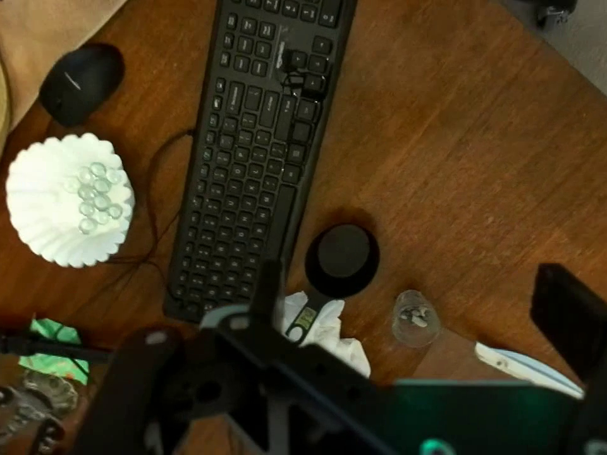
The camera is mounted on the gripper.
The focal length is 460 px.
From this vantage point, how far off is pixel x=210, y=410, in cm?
11.7 centimeters
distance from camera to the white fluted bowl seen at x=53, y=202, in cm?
56.3 centimeters
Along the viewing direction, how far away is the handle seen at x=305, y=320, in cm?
53.4 centimeters
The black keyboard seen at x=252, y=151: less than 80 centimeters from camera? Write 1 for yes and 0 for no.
1
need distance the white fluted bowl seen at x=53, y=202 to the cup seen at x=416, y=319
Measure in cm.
44.7 centimeters
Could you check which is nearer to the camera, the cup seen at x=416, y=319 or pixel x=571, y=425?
Pixel x=571, y=425
